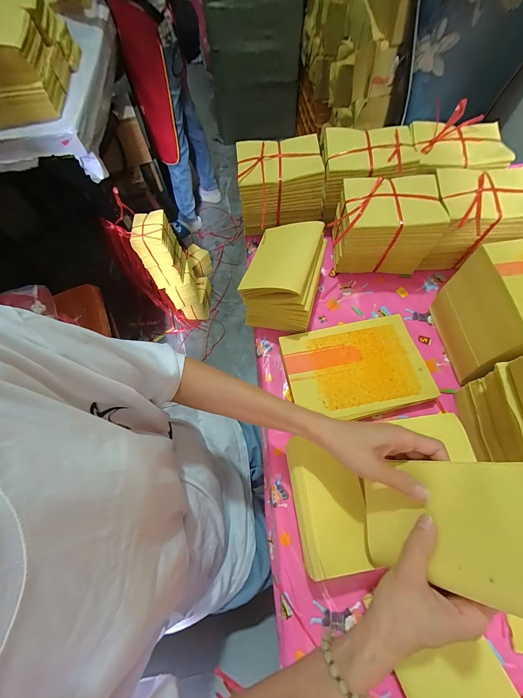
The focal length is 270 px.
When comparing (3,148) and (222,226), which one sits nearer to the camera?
(3,148)

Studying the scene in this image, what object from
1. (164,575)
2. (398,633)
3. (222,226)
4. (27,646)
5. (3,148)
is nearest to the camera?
(27,646)

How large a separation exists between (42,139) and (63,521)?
3.127 ft

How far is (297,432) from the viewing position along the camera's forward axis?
32.0 centimetres

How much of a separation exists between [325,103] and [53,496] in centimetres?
184.3

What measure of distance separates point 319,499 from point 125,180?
4.646 ft

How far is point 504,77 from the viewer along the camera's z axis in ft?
3.02

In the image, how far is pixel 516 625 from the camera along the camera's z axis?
0.34 metres

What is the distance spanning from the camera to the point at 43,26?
75.1 cm

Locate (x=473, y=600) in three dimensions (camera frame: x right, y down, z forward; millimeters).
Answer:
(176, 210, 224)

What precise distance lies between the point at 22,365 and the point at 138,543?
18.0 centimetres

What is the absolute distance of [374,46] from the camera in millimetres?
914

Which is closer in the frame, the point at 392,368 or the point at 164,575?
the point at 164,575

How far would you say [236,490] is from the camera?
550mm

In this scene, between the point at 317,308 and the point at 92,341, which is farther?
the point at 317,308

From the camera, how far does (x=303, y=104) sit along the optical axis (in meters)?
1.69

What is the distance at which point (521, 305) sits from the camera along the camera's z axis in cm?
36.1

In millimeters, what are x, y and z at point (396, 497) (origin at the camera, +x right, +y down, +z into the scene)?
(150, 167, 302)

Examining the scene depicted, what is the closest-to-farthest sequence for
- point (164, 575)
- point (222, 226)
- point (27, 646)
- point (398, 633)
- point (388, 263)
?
point (27, 646)
point (398, 633)
point (164, 575)
point (388, 263)
point (222, 226)

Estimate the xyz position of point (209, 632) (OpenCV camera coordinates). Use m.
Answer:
(-0.122, 0.665, 0.617)

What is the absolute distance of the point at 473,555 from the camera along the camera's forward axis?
22.3 centimetres

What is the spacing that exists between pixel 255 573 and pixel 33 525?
1.606 ft

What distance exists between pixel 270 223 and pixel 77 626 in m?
0.63
